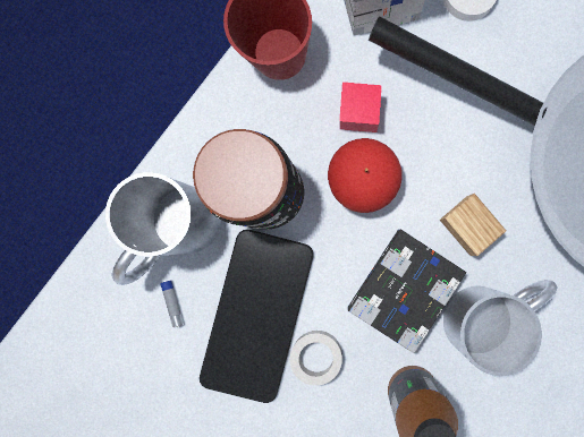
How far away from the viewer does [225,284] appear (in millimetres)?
526

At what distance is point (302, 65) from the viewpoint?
523mm

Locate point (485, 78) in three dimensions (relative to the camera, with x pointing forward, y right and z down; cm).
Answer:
(46.3, 17.1, -12.4)

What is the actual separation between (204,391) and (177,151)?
232 mm

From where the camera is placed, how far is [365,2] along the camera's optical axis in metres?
0.464

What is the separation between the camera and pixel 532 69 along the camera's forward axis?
1.683 feet

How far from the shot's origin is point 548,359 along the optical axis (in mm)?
498

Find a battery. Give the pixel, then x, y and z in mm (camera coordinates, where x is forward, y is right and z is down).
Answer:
[171,303], at (528, -111, 81)

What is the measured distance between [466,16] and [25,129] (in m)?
1.351

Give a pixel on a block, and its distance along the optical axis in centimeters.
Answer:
[360, 106], 49.2 centimeters

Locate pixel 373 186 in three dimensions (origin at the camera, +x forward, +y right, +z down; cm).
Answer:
(46.3, 7.1, -2.8)

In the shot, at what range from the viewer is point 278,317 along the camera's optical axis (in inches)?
20.43

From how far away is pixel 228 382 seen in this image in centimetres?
52.1

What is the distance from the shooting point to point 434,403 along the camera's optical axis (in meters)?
0.401
